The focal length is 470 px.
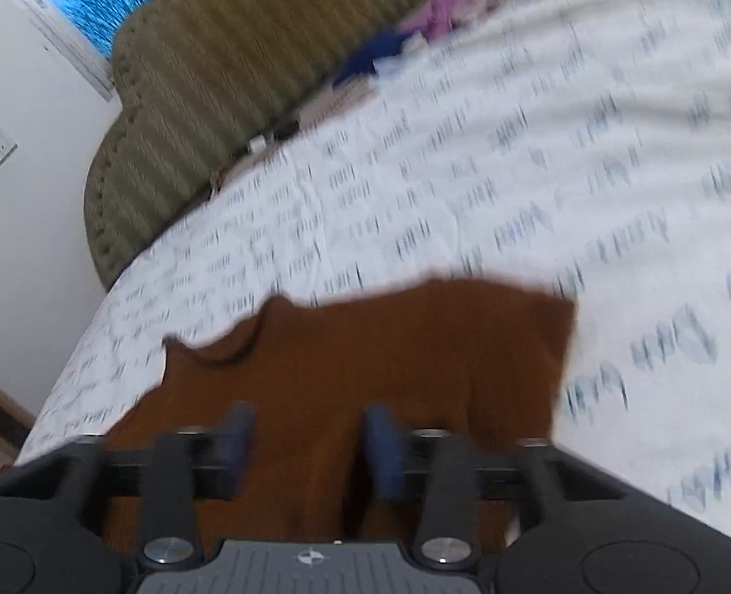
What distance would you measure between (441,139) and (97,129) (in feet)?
3.58

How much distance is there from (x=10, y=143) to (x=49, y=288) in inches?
16.86

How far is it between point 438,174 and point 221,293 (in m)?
0.26

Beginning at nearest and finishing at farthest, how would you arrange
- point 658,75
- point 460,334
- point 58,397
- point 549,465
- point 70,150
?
1. point 549,465
2. point 460,334
3. point 658,75
4. point 58,397
5. point 70,150

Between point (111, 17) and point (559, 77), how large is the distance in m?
1.31

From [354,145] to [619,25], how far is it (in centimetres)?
33.3

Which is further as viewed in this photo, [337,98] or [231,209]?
[337,98]

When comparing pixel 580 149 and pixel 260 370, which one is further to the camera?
pixel 260 370

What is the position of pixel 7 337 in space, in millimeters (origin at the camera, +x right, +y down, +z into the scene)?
(-987, 113, 1040)

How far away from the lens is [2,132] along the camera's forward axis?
3.118 ft

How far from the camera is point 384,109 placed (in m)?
0.57

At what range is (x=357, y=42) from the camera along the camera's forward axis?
1.44 metres

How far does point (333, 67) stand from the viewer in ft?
4.61

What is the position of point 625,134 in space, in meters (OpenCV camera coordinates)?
(0.176, -0.107, 0.270)

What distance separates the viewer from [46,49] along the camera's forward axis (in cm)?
97.1

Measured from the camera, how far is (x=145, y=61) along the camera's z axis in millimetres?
1097

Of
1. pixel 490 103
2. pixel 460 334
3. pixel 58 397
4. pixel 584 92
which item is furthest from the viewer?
pixel 58 397

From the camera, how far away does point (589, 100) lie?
316 millimetres

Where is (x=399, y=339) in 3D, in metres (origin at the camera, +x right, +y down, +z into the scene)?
(0.019, 0.024, 0.269)

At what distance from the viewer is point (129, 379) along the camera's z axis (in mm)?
470

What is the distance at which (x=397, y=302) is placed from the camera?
0.976 ft

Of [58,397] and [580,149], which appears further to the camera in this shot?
[58,397]

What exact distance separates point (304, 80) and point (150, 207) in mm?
613
